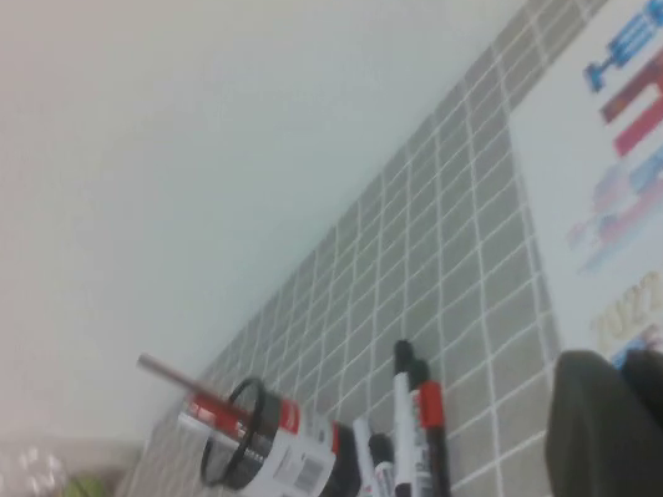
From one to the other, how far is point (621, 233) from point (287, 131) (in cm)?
54.3

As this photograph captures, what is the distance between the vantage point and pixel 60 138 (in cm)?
86.2

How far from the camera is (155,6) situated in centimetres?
78.0

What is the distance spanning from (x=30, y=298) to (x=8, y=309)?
0.041 metres

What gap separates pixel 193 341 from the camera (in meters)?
1.018

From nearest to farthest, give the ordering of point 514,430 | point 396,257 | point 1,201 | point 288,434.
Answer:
point 514,430 < point 288,434 < point 396,257 < point 1,201

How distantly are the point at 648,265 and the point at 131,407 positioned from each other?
3.029ft

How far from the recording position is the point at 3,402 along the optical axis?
1107mm

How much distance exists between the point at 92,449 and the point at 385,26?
2.528ft

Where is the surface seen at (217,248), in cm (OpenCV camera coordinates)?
(-14.1, 0.0, 92.7)

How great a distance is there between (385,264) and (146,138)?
32.5 centimetres

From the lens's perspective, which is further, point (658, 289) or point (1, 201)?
point (1, 201)

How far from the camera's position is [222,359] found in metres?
1.050

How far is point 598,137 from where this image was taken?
15.57 inches

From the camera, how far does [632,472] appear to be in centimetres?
8.3

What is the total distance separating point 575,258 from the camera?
1.200 ft

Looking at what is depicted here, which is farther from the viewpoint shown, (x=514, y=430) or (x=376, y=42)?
(x=376, y=42)

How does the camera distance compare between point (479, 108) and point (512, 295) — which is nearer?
point (512, 295)

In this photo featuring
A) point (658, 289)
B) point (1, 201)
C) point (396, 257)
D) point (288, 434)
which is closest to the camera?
point (658, 289)

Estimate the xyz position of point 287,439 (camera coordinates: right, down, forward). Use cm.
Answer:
(-3.3, 14.1, 55.1)

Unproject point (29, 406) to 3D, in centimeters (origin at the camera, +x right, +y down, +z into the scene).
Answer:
(-44.7, 23.5, 111.1)

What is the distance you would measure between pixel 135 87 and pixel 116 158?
9.1 cm

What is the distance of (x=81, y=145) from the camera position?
86.5 cm
